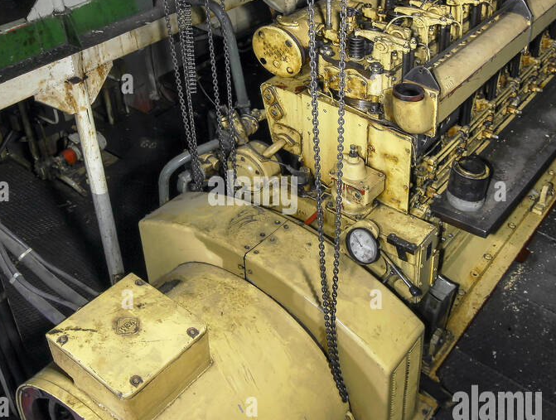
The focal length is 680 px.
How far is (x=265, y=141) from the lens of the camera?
4.93m

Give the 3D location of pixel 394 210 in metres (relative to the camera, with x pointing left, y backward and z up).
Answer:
(-0.64, -3.76, -0.01)

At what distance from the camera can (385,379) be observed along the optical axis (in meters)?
2.98

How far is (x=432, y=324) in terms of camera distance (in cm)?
393

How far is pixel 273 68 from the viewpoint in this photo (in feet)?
13.0

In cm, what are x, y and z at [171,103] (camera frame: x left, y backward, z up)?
(115, -729, 114)

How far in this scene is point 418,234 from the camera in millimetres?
3563

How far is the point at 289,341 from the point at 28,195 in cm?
407

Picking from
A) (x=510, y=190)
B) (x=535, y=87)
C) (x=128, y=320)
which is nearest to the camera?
(x=128, y=320)

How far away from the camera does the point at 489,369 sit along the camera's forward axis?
401cm

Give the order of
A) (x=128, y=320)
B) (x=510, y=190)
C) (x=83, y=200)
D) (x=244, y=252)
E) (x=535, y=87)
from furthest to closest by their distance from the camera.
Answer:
(x=83, y=200) → (x=535, y=87) → (x=510, y=190) → (x=244, y=252) → (x=128, y=320)

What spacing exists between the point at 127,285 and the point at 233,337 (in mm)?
475

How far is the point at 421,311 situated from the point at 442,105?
45.2 inches

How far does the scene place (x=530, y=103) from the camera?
5.04 meters

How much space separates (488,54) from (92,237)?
11.4 feet

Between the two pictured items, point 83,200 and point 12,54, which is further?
point 83,200

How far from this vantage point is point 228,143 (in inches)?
154

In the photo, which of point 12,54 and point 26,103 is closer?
point 12,54

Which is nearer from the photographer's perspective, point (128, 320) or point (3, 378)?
point (128, 320)

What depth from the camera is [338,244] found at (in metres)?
2.92

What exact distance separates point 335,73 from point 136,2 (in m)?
1.34

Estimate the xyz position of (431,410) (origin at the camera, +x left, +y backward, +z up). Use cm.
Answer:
(-83, -369, -109)

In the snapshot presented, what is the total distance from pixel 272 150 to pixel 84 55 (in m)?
1.21
